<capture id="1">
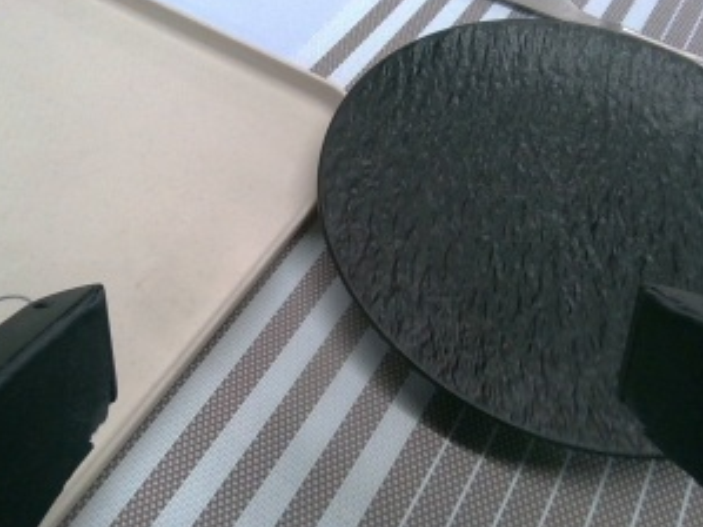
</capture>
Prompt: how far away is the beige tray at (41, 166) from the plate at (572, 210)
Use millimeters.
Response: Roughly 243 mm.

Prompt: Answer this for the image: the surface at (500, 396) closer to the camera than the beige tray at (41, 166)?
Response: Yes

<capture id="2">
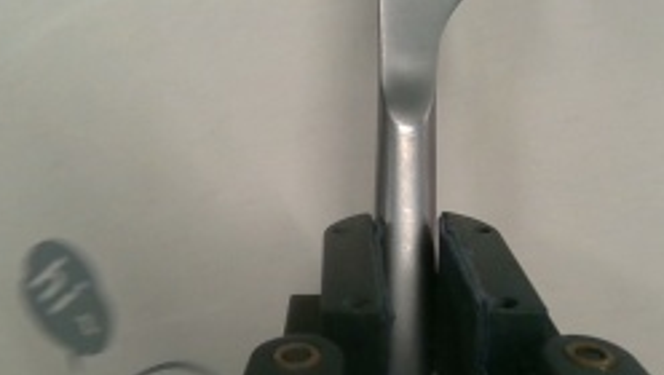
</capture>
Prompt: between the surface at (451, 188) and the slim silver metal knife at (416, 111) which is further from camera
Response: I think the surface at (451, 188).

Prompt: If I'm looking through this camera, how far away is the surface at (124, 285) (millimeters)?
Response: 147 mm from the camera.

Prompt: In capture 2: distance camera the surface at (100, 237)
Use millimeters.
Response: Its depth is about 151 mm.

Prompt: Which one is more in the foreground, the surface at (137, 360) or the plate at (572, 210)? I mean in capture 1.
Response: The surface at (137, 360) is nearer the lens.

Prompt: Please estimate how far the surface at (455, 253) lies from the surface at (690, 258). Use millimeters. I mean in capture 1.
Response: Roughly 96 mm in a straight line.

